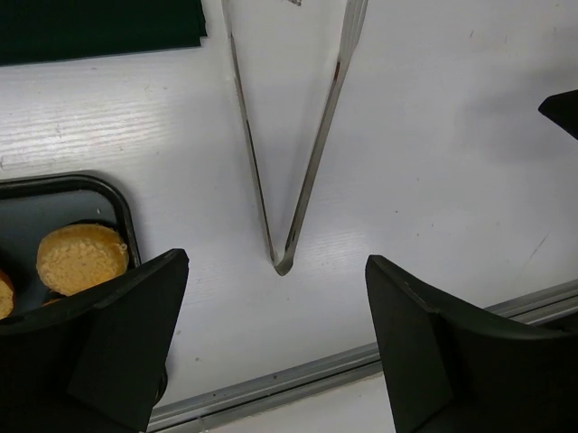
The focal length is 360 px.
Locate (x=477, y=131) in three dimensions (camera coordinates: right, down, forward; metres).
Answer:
(0.216, -0.102, 0.404)

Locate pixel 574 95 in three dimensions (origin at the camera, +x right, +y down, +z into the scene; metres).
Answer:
(0.207, -0.090, 0.254)

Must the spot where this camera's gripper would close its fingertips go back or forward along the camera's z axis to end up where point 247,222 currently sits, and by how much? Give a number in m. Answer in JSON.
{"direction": "forward", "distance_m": 0.202}

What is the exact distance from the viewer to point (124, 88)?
0.957ft

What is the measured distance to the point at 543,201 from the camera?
461 millimetres

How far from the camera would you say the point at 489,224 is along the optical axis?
444 millimetres

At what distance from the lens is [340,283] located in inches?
15.79

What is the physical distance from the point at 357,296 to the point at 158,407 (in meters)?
0.25

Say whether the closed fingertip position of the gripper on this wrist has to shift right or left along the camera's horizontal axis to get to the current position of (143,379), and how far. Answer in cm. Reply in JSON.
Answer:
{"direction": "left", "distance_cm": 3.9}

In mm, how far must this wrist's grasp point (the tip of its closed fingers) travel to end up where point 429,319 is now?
79

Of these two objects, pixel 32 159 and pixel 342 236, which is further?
pixel 342 236

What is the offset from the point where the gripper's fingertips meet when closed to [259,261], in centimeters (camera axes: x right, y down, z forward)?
(-2.4, 2.6, 21.6)

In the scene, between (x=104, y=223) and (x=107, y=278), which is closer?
(x=107, y=278)

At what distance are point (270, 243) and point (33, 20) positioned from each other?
26.1 centimetres

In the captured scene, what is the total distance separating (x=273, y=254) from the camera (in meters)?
0.36

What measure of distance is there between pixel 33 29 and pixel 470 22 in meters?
0.40

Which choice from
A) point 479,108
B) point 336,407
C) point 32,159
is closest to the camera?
point 32,159

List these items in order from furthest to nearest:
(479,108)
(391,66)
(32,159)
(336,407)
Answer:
(336,407) > (479,108) > (391,66) > (32,159)

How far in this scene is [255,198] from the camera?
34.8 cm

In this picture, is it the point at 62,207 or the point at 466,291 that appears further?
the point at 466,291

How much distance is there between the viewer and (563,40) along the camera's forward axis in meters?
0.41

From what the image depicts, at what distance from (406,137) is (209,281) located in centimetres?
25.7

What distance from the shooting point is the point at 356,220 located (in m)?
0.39

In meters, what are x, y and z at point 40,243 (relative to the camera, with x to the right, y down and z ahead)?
(-0.213, 0.020, 0.300)

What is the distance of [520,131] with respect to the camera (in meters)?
0.42

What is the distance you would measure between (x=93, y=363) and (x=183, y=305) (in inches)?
11.12

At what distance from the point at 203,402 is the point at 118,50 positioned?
0.36 meters
